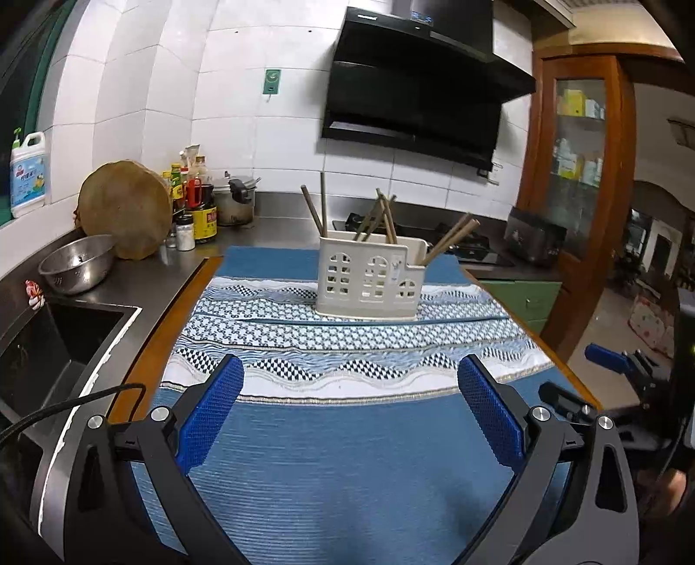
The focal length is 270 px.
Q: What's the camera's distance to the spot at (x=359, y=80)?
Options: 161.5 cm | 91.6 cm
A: 91.6 cm
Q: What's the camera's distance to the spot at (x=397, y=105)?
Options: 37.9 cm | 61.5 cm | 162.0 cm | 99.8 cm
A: 99.8 cm
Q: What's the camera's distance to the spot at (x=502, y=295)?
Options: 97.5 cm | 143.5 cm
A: 97.5 cm
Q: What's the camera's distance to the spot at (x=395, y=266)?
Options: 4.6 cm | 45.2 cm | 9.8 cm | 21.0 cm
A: 45.2 cm
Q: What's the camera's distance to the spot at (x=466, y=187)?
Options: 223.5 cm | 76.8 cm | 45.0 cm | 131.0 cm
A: 131.0 cm
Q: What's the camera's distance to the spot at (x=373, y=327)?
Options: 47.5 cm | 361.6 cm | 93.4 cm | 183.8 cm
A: 47.5 cm
